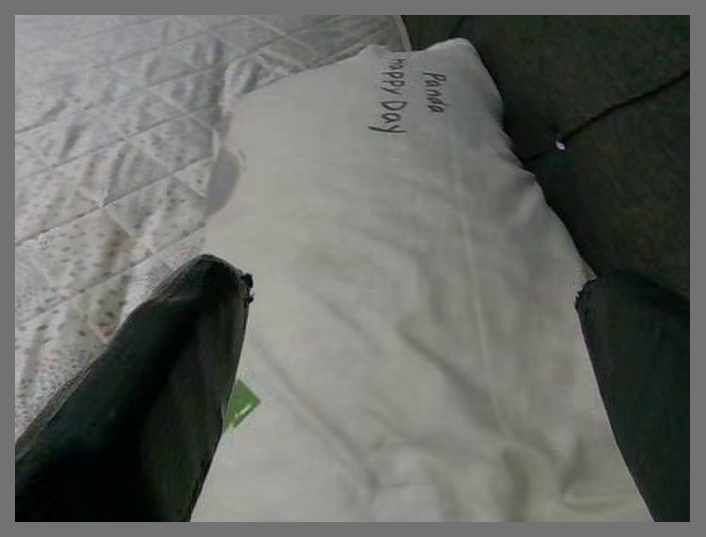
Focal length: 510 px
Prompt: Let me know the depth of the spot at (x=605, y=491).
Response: 0.252 metres

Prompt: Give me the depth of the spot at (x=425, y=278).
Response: 0.333 metres

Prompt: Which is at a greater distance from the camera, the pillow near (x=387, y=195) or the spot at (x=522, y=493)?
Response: the pillow near (x=387, y=195)

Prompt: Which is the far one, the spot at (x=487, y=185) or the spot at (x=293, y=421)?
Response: the spot at (x=487, y=185)

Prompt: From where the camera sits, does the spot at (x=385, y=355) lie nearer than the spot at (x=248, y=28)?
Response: yes

